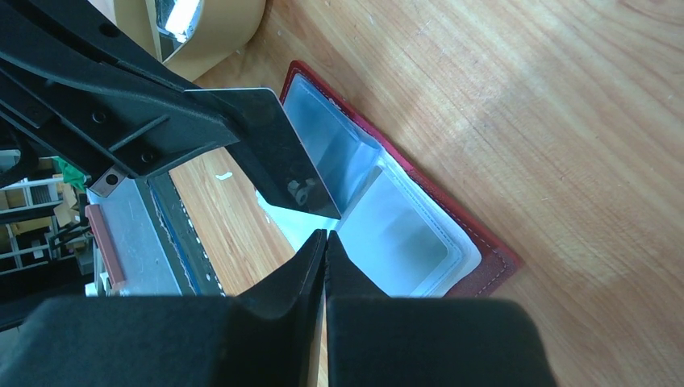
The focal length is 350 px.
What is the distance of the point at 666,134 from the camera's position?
3.79 inches

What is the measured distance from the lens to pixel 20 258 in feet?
13.675

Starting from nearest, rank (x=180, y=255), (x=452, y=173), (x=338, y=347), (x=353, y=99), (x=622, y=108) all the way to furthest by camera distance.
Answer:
1. (x=338, y=347)
2. (x=622, y=108)
3. (x=452, y=173)
4. (x=353, y=99)
5. (x=180, y=255)

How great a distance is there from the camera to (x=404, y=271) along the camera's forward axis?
156 mm

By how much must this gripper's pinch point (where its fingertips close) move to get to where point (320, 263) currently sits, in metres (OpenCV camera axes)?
(0.000, 0.002, -0.044)

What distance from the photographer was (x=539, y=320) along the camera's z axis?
131 millimetres

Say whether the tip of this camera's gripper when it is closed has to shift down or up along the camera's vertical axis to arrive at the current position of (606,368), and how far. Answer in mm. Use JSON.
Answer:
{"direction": "down", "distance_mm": 41}

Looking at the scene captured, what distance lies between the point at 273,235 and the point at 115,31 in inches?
6.21

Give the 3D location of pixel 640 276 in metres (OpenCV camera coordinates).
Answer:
(0.093, 0.026, 0.106)

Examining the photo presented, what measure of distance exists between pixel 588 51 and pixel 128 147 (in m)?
0.205

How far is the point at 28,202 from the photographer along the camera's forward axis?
389.3 cm

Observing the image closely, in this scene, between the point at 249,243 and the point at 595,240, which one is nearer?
the point at 595,240

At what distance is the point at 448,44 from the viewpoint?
0.449ft

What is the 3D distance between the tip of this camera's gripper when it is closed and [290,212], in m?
0.075

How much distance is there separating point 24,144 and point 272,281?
0.622 ft

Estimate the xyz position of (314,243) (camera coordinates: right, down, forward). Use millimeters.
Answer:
(-9, 19, 124)

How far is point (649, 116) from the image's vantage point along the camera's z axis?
0.098 meters

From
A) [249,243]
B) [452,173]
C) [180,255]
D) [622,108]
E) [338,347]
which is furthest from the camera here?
[180,255]

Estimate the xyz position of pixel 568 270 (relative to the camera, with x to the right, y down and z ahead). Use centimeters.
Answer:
(8.0, 2.8, 12.1)

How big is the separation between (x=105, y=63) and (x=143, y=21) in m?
0.199

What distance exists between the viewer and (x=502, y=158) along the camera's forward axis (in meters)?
0.130

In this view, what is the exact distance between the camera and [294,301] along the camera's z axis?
0.073 m

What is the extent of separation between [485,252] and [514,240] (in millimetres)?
12

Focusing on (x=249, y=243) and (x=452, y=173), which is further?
(x=249, y=243)

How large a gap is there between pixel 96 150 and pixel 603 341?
0.797 ft

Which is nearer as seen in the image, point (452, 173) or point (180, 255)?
point (452, 173)

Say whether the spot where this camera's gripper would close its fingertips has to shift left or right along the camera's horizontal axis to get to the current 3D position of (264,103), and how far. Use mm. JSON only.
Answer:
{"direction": "left", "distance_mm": 24}
